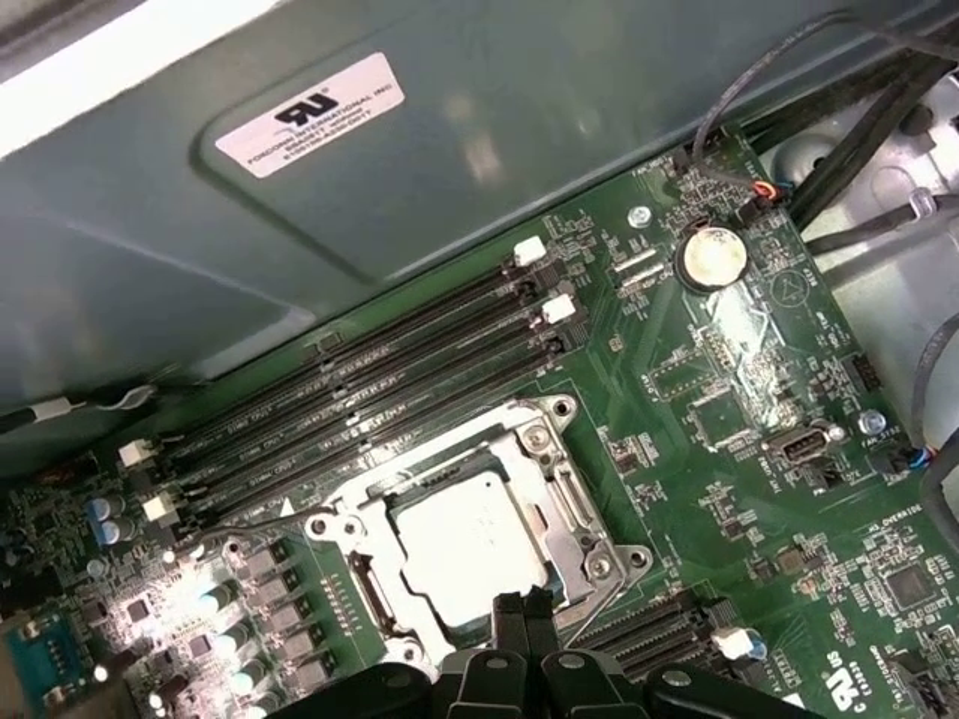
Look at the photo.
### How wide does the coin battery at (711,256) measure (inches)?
0.9 inches

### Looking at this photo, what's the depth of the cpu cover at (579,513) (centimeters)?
I'd estimate 19.2 centimeters.

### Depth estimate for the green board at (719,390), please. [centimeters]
Looks like 19.6 centimeters.

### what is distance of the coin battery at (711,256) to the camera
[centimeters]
It's about 19.3 centimeters away.

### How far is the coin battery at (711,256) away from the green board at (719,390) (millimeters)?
My estimate is 44 millimeters.

